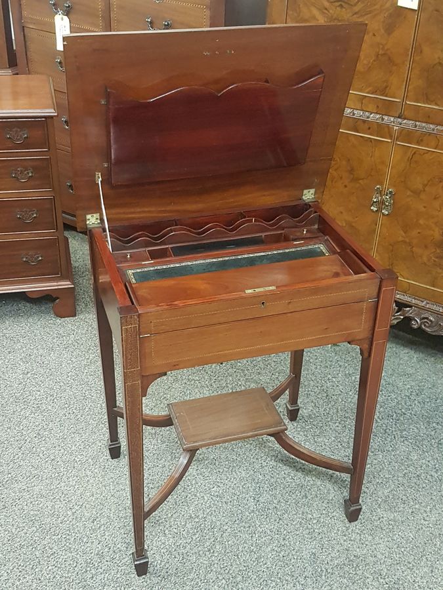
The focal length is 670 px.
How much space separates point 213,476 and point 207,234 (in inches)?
33.2

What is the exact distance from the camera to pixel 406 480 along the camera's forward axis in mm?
2281

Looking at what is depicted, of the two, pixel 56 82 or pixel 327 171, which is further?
pixel 56 82

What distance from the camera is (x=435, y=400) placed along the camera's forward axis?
8.71ft

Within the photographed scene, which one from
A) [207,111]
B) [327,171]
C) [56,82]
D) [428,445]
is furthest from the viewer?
[56,82]

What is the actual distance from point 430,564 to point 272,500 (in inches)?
20.1

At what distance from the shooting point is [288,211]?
2.07m

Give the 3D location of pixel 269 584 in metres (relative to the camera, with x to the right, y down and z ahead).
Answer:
(0.14, 0.82, 1.91)

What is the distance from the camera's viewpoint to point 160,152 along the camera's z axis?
1760mm

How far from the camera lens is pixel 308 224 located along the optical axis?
2031mm

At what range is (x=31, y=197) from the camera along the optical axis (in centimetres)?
282

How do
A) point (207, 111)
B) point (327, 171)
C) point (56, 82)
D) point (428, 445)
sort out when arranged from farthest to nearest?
point (56, 82), point (428, 445), point (327, 171), point (207, 111)

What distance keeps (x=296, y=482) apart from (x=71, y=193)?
81.7 inches

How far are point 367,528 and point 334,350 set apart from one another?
3.16 ft

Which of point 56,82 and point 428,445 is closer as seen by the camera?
point 428,445

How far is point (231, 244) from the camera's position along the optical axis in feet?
6.55

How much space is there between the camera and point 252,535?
6.75ft

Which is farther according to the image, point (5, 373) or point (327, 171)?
point (5, 373)

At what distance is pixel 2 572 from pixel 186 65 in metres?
1.48

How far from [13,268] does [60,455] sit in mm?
1001

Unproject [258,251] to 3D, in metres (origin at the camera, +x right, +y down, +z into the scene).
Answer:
(0.10, -0.12, 1.89)

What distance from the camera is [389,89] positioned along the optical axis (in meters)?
2.57

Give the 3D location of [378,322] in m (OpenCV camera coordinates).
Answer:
(0.41, 0.07, 1.75)
